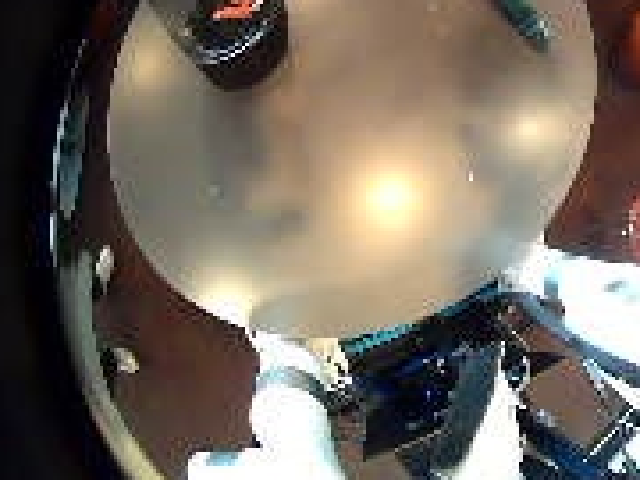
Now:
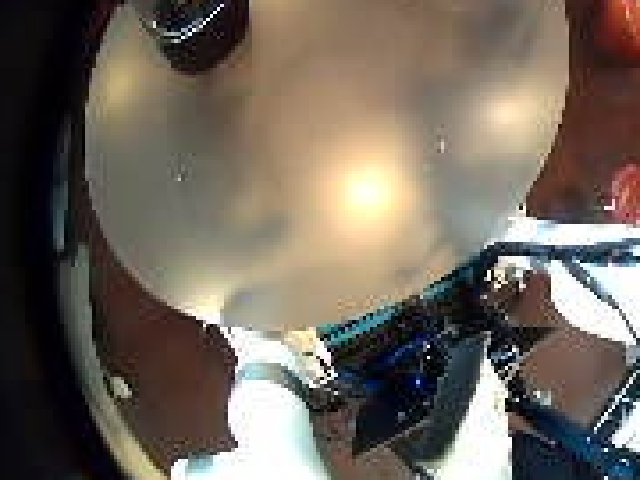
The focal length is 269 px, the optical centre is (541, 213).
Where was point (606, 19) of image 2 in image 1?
[633, 45]
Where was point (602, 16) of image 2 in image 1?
[630, 41]
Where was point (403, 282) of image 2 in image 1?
[424, 303]
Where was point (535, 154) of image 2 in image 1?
[559, 185]
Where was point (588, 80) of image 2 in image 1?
[613, 105]
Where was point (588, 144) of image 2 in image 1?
[609, 167]
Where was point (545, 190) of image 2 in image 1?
[566, 214]
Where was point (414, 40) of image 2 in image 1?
[448, 72]
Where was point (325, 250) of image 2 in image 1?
[352, 268]
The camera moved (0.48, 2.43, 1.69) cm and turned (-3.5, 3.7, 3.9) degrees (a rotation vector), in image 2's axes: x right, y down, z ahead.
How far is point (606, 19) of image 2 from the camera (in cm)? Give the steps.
In image 1: (633, 45)
Lens distortion: too large to triangulate
Estimated depth ≈ 151.1 cm
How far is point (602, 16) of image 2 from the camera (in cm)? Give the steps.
In image 1: (630, 41)
Lens distortion: too large to triangulate
Estimated depth ≈ 151.8 cm
